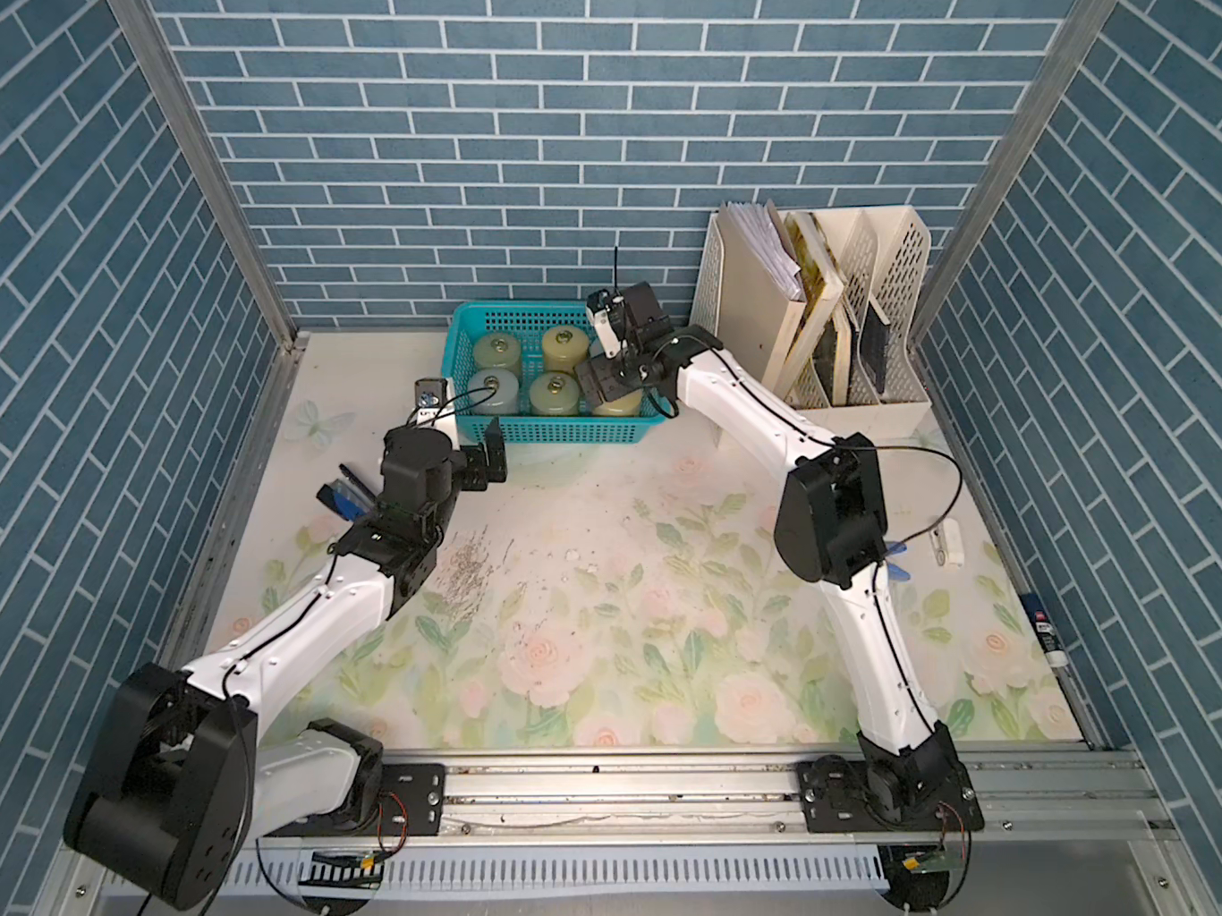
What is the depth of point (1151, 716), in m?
0.770
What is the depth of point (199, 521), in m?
1.004
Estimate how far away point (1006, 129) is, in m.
0.967
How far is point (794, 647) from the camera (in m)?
0.875
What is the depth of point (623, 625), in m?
0.889
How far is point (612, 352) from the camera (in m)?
0.916
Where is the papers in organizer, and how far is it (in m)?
(759, 226), 0.963 m
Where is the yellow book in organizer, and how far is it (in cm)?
(813, 284), 94.4 cm
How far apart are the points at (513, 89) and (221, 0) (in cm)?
37.9
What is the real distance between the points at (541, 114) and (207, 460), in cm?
72.8
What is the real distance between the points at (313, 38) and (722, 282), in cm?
65.6
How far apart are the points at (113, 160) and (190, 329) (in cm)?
25.9
